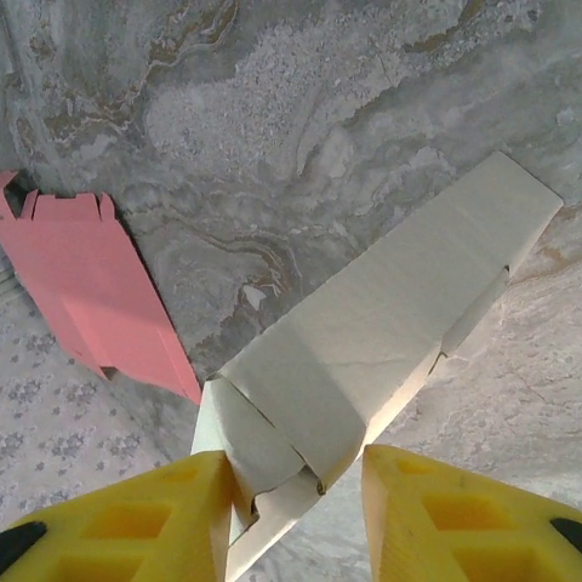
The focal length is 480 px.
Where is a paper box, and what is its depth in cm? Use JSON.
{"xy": [294, 409], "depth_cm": 9.4}
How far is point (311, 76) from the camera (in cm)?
19.7
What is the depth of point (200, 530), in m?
0.066
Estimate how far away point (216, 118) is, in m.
0.251
